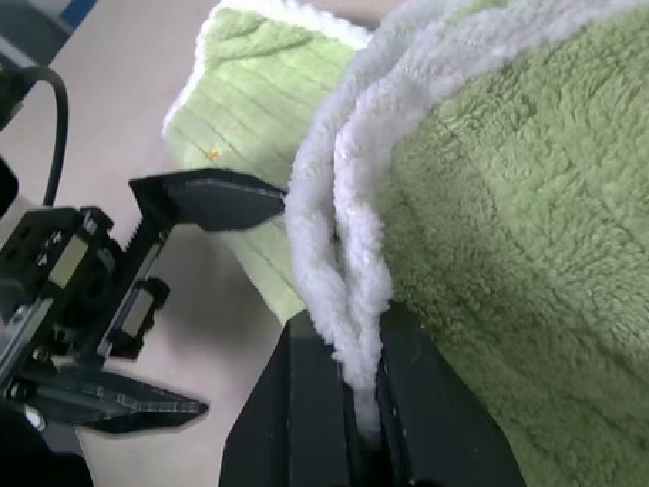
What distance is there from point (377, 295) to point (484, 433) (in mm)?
22

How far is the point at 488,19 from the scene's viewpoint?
9.5 centimetres

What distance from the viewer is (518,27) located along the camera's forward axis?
0.312ft

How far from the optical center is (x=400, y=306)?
0.077 m

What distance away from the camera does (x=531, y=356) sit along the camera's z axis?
9.0 cm

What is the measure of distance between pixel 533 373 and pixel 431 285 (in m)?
0.021

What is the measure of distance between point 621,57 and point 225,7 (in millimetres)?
245

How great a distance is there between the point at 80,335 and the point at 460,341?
15.6cm

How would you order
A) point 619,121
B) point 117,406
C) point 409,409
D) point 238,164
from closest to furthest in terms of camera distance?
1. point 409,409
2. point 619,121
3. point 117,406
4. point 238,164

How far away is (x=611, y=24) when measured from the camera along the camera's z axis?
0.092m

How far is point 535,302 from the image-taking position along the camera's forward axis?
3.52 inches

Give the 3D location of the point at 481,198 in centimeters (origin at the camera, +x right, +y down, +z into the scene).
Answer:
(2.6, -0.7, 9.4)

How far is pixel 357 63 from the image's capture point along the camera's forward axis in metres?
0.094

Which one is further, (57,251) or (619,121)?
(57,251)

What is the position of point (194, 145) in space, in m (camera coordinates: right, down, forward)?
(-0.071, -0.053, 0.304)

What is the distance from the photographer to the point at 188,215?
216mm

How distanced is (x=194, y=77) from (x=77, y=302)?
176 millimetres

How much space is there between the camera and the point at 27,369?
0.172m

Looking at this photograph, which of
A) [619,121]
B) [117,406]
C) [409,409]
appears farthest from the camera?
[117,406]

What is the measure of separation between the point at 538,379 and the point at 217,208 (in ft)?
0.455

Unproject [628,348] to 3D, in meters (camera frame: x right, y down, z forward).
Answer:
(0.045, 0.016, 0.085)

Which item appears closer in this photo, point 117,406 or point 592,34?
point 592,34
